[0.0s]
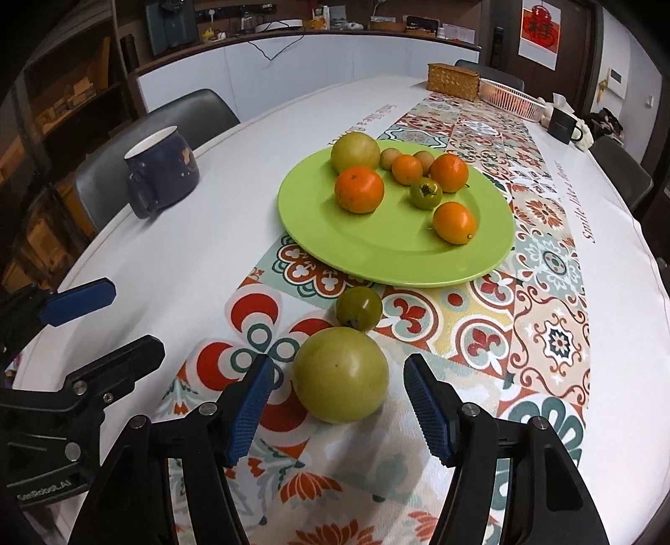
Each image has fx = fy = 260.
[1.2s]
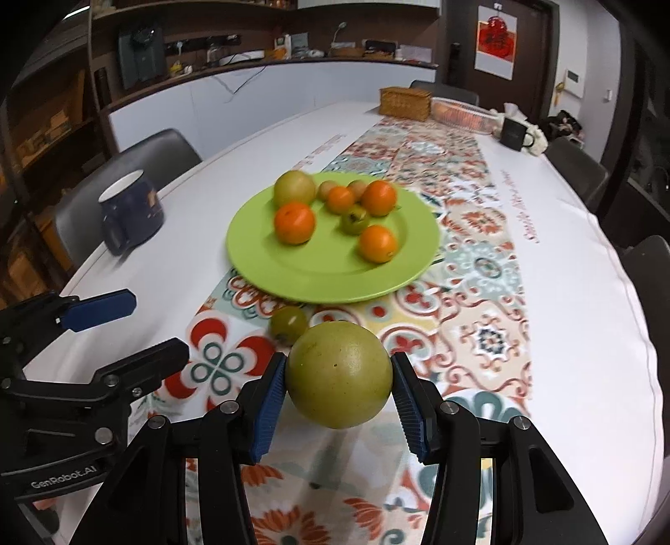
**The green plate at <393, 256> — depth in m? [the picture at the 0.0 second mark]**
0.177 meters

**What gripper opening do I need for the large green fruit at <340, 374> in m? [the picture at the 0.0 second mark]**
0.044 meters

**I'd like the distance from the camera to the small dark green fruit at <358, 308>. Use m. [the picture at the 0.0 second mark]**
0.144 meters

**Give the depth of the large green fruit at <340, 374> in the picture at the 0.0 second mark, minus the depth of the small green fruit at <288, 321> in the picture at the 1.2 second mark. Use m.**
-0.068 meters

